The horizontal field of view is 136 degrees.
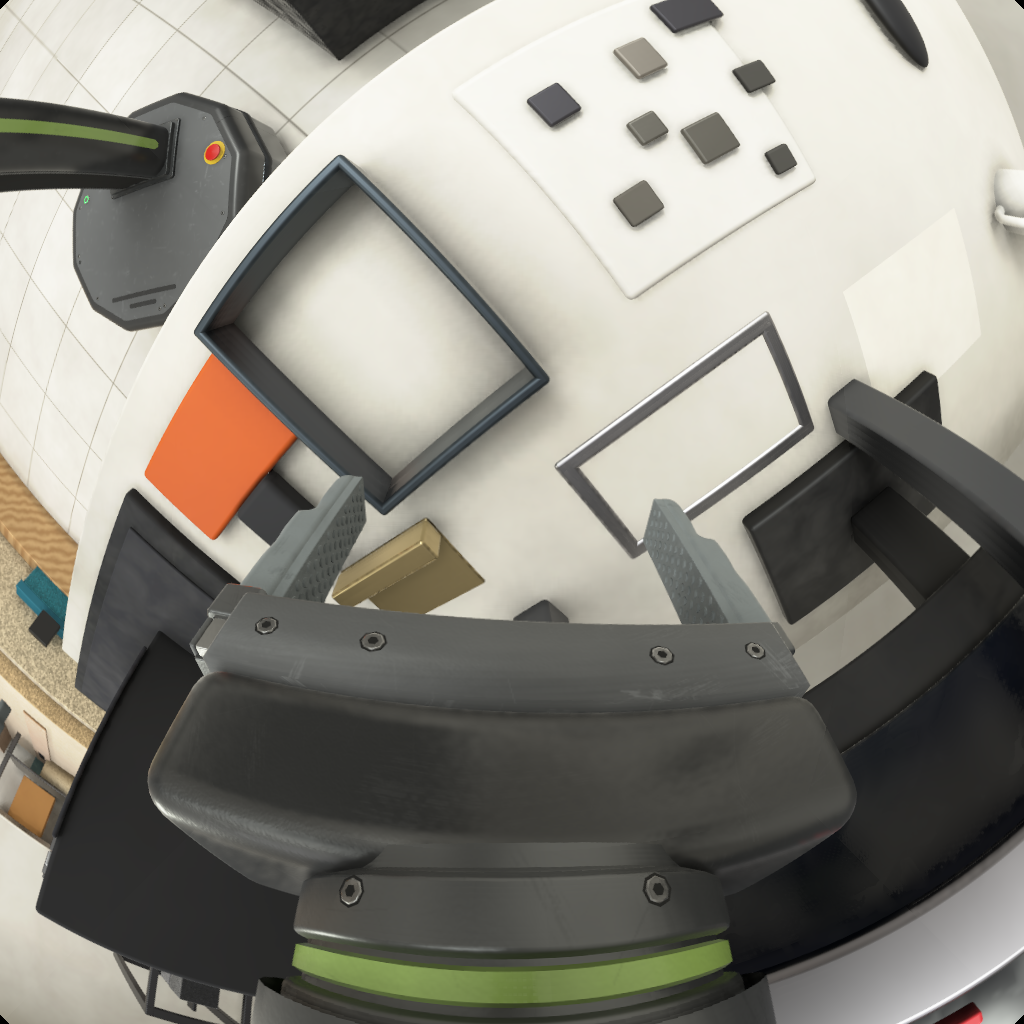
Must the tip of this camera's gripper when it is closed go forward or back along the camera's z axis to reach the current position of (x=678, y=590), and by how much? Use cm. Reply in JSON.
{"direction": "back", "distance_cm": 3.2}

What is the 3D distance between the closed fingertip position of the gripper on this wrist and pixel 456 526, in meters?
0.17

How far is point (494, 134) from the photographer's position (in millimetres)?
185

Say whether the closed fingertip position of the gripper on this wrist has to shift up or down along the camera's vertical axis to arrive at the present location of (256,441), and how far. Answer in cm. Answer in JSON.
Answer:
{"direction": "up", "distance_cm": 4.9}

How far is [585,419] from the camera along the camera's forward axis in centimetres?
29.0

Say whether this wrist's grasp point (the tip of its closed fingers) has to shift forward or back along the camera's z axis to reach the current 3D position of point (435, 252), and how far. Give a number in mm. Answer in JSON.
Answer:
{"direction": "forward", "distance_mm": 31}

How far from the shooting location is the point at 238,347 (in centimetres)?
22.6

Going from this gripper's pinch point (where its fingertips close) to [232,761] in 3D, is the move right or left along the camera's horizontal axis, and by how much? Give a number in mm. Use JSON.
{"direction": "left", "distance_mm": 36}

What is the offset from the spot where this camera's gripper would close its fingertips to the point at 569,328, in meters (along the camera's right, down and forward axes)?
(0.038, -0.115, 0.092)

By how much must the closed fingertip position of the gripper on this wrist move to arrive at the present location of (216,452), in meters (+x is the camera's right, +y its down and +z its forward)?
(-0.217, -0.043, 0.103)

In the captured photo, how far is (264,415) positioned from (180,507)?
0.13 meters

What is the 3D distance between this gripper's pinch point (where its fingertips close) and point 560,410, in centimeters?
14.3

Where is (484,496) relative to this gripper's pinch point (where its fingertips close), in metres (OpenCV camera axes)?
(-0.019, -0.011, 0.154)

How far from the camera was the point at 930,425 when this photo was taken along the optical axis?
0.20 metres

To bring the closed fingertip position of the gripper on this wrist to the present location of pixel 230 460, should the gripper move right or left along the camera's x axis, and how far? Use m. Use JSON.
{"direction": "left", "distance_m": 0.206}

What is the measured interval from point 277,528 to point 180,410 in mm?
119

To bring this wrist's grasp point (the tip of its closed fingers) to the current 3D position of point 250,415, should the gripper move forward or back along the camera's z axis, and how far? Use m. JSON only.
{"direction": "forward", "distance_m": 0.092}

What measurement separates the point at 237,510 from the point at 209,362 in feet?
0.40

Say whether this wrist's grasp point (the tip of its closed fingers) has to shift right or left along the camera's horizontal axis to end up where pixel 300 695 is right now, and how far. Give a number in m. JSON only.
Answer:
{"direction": "left", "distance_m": 0.030}

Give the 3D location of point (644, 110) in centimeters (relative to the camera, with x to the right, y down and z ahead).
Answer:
(8.1, -24.5, 17.4)
